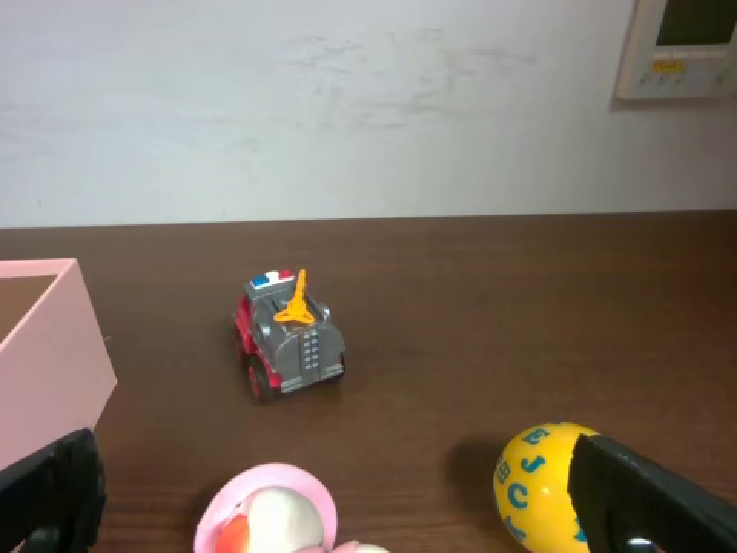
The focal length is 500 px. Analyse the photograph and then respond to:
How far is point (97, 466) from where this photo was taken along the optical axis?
90 millimetres

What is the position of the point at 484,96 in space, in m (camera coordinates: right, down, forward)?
(0.129, -0.203, 0.566)

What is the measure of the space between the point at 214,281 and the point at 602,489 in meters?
0.448

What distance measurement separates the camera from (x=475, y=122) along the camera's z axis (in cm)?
58.1

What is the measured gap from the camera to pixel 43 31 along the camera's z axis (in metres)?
0.498

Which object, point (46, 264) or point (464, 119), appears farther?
point (464, 119)

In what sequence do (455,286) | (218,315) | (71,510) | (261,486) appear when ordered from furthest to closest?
(455,286) > (218,315) > (261,486) > (71,510)

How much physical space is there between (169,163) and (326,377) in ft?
1.252

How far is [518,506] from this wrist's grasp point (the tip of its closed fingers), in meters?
0.178

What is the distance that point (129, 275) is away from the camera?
0.499 meters

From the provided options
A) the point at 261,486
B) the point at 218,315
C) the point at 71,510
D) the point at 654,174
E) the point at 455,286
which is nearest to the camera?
the point at 71,510

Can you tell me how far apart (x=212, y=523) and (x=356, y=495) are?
0.090m

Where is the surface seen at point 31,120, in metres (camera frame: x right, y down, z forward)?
(-0.383, -0.177, 0.540)

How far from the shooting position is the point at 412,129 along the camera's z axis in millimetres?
580

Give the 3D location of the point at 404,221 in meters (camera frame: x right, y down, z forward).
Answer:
(0.043, -0.068, 0.621)

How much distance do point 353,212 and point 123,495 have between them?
42.5 cm

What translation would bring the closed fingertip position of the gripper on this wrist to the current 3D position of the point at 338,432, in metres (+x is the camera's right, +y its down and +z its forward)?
(-0.015, 0.068, 0.231)

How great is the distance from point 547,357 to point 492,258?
0.535 ft

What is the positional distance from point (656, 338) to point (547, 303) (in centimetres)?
8.9

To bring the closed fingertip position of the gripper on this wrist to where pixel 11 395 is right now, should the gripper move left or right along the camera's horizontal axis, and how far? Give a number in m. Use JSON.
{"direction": "left", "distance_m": 0.163}

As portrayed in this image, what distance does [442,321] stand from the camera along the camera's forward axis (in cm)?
43.6

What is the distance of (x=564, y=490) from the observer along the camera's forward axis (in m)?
0.226

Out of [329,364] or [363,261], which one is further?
[363,261]

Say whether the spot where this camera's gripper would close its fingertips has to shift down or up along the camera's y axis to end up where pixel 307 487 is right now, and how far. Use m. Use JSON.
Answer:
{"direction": "down", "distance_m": 0.070}

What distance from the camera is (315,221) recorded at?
0.619 metres

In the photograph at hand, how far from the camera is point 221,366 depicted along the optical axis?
38.0cm

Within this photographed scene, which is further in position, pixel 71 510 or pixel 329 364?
pixel 329 364
